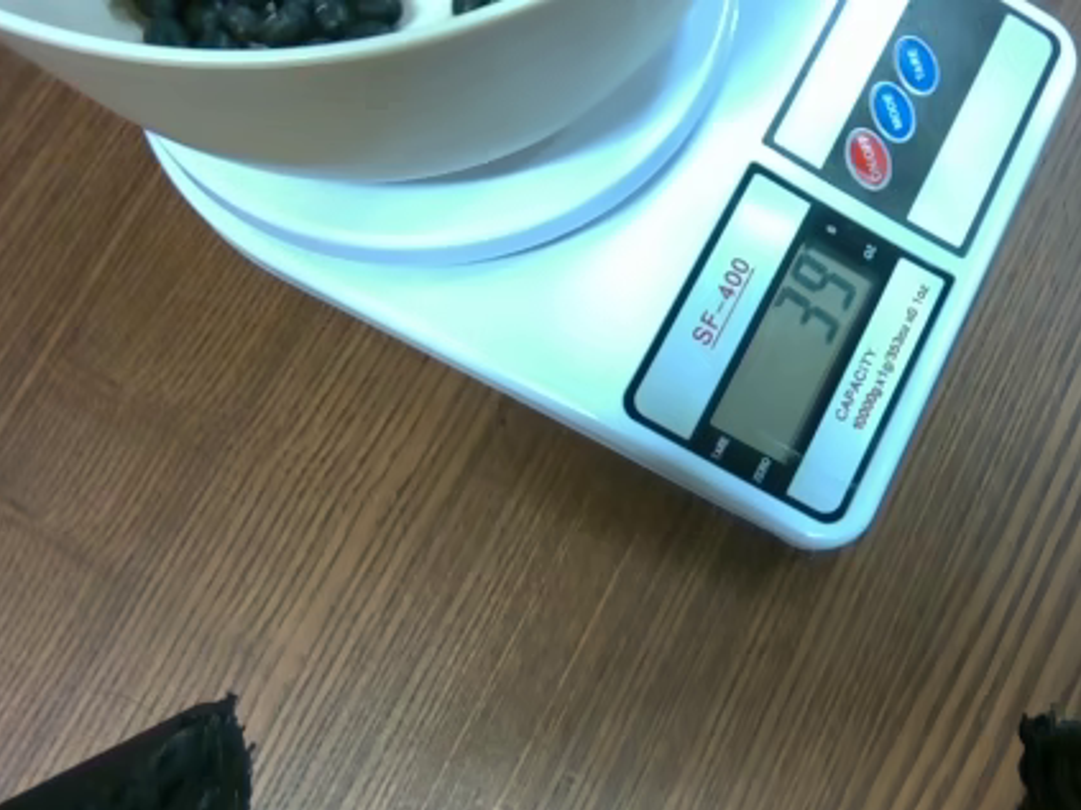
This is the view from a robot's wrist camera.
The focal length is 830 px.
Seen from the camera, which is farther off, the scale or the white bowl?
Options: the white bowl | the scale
the scale
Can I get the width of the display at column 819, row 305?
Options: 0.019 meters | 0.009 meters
0.019 meters
